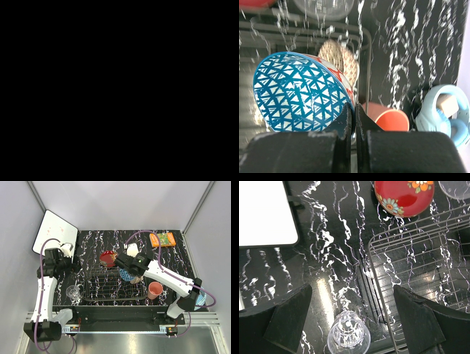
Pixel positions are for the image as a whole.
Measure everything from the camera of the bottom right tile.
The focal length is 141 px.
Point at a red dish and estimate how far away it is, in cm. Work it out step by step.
Position in the image: (405, 197)
Edges: (377, 199), (432, 199)
Span in the image = 432 - 377 = 55 px
True span ≈ 14.3 cm
Depth = focal length * true span / span in the image = 141 * 14.3 / 55 = 36.7 cm
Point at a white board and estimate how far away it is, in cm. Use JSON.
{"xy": [264, 213], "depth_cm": 27.2}
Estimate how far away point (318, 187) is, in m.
0.352
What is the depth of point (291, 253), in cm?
34.6
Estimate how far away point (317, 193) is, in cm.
35.2
